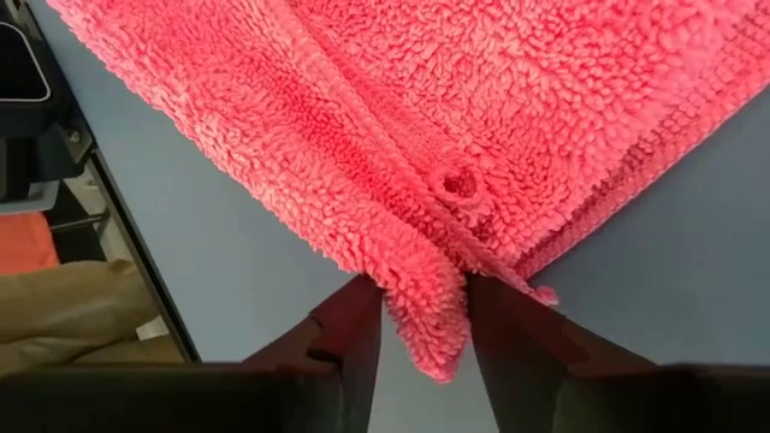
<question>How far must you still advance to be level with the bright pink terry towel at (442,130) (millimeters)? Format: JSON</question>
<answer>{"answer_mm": 8}</answer>
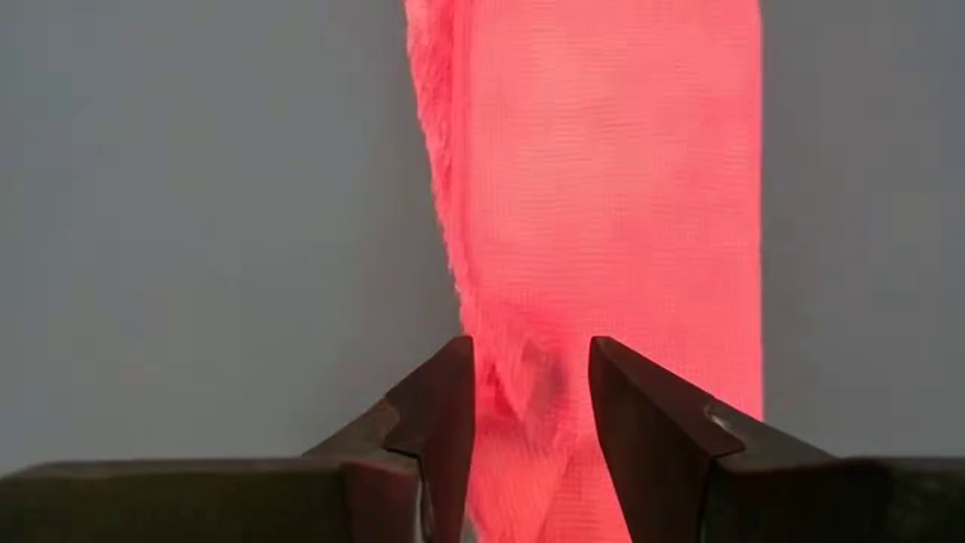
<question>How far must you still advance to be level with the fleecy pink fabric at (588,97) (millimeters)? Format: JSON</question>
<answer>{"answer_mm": 66}</answer>
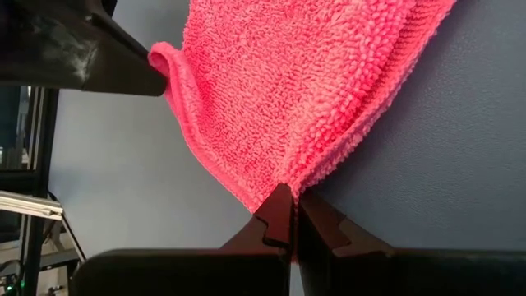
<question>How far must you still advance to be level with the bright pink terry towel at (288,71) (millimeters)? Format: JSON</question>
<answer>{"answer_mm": 29}</answer>
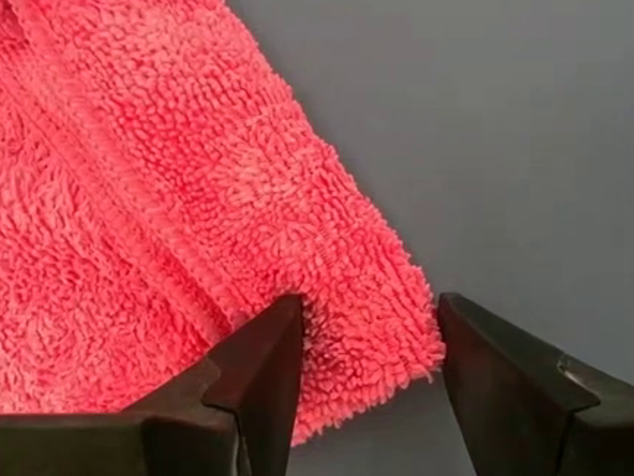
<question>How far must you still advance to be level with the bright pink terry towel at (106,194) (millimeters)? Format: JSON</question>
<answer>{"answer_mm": 22}</answer>
